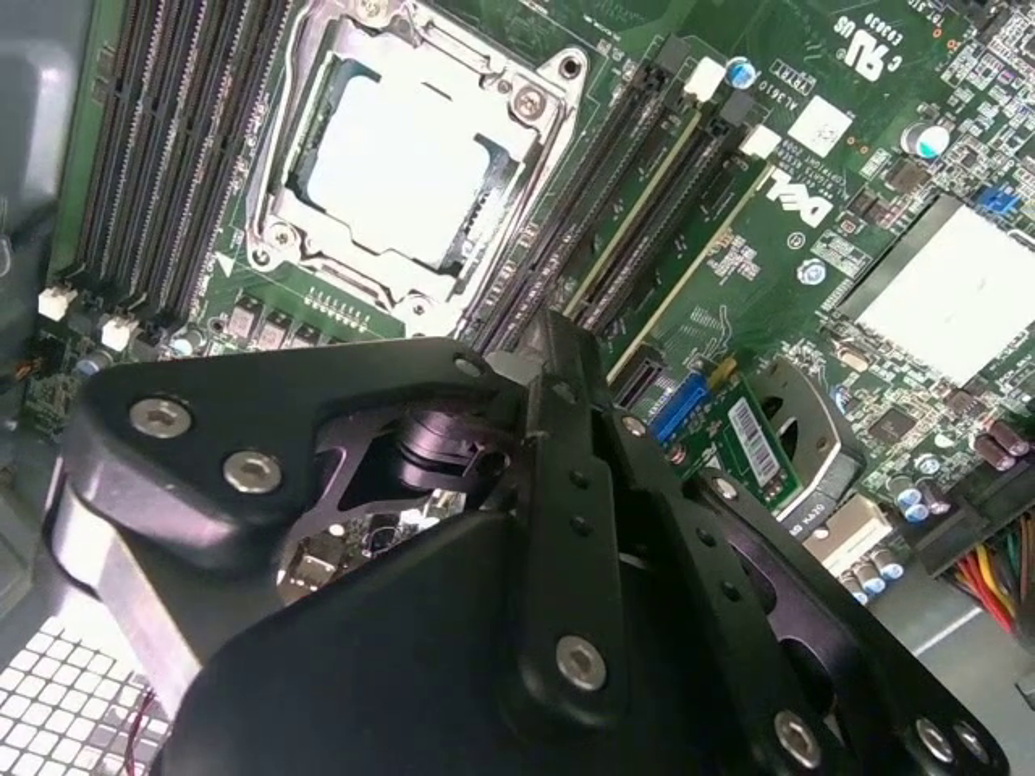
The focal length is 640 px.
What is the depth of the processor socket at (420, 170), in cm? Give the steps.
Real span ≈ 7.4 cm
Edge pixels: (281, 131), (533, 203)
Span in the image = √((533 - 281)² + (203 - 131)²) = 262 px
Depth = focal length · real span / span in the image = 640 · 7.4 / 262 = 18.1 cm
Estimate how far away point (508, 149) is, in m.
0.176
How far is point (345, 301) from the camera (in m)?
0.208
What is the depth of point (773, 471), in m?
0.156
